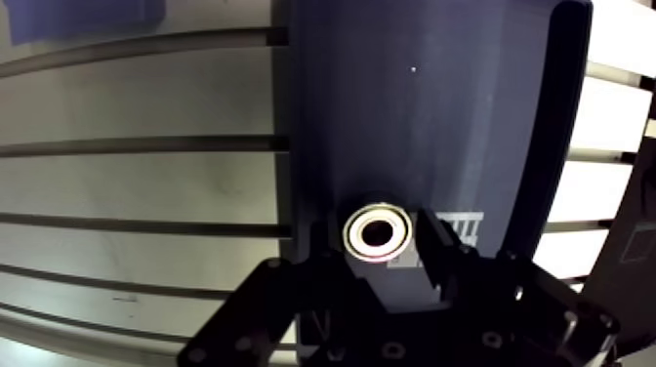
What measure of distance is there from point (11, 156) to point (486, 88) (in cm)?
27.0

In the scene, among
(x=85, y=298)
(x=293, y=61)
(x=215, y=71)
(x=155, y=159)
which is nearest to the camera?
(x=293, y=61)

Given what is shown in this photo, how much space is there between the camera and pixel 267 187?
0.185m

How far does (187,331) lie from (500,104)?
9.40 inches

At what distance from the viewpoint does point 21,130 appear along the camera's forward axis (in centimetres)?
16.8

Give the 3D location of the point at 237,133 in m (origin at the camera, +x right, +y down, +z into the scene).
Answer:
(-0.035, -0.025, 0.171)

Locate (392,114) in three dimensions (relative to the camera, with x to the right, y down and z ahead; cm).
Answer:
(3.5, -3.2, 16.1)

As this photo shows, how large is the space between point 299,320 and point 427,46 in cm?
15.7

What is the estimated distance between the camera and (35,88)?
15.7cm

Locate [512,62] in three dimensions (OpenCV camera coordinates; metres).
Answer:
(0.091, -0.057, 0.148)

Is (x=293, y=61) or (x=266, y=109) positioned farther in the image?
(x=266, y=109)

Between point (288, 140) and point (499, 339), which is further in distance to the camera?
point (288, 140)

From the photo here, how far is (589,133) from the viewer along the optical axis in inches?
6.65

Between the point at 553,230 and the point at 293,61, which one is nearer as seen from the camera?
the point at 293,61

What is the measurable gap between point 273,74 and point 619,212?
0.794 feet

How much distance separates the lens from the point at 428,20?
0.141m

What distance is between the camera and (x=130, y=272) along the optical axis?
0.214m

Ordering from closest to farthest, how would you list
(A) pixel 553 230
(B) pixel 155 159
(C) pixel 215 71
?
(C) pixel 215 71, (B) pixel 155 159, (A) pixel 553 230

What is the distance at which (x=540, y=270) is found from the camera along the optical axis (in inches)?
4.59

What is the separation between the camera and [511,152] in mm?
168

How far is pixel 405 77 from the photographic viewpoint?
0.502ft

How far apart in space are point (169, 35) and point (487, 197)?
0.576 feet

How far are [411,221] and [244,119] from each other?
0.095 metres
